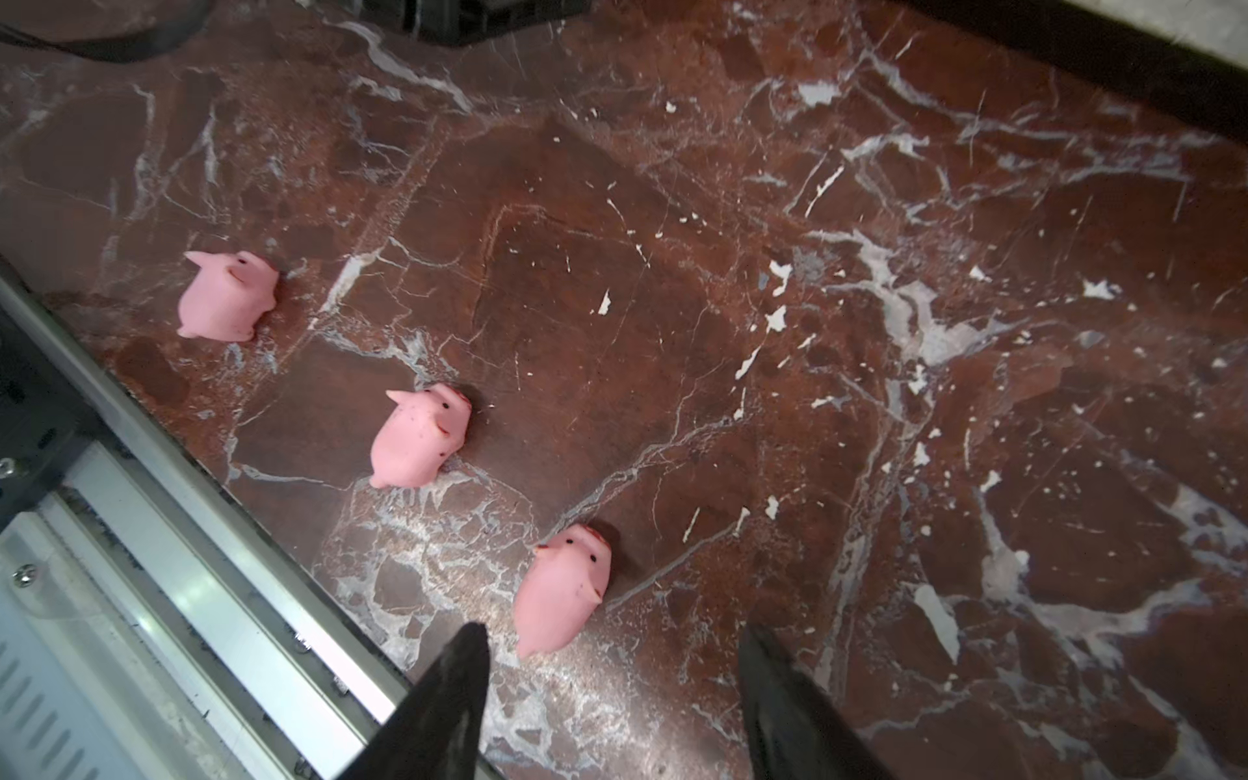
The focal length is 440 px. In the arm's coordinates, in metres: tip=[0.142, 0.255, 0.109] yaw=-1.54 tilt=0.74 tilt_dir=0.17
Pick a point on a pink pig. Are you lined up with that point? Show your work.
Pink pig: at (422, 431)
Spot straight below the gripper: (633, 581)
Offset right in the picture: about -0.086 m
Offset up in the picture: about 0.059 m
Picture right, in the arm's axes = (cos(yaw), sin(yaw)) = (cos(-1.54), sin(-1.54)) = (0.031, -1.000)
Picture up, in the arm's axes = (-sin(yaw), cos(yaw)) = (1.000, 0.031)
Move = offset right * picture right + offset up * picture up = -0.086 * (0.031, -1.000) + 0.059 * (1.000, 0.031) = (0.056, 0.088) m
Goal = tip + move = (0.142, 0.255) + (0.056, 0.088) = (0.198, 0.343) m
Distance to move = sqrt(0.056^2 + 0.088^2) = 0.104 m
Lined up (within 0.02 m)? 0.104 >= 0.02, so no
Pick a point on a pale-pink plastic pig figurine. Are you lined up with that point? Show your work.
Pale-pink plastic pig figurine: at (227, 296)
Spot straight below the gripper: (633, 581)
Offset right in the picture: about -0.193 m
Offset up in the picture: about 0.125 m
Picture right, in the arm's axes = (cos(yaw), sin(yaw)) = (cos(-1.54), sin(-1.54)) = (0.031, -1.000)
Picture up, in the arm's axes = (-sin(yaw), cos(yaw)) = (1.000, 0.031)
Move = offset right * picture right + offset up * picture up = -0.193 * (0.031, -1.000) + 0.125 * (1.000, 0.031) = (0.119, 0.197) m
Goal = tip + move = (0.142, 0.255) + (0.119, 0.197) = (0.261, 0.452) m
Distance to move = sqrt(0.119^2 + 0.197^2) = 0.230 m
Lined up (within 0.02 m)? 0.230 >= 0.02, so no
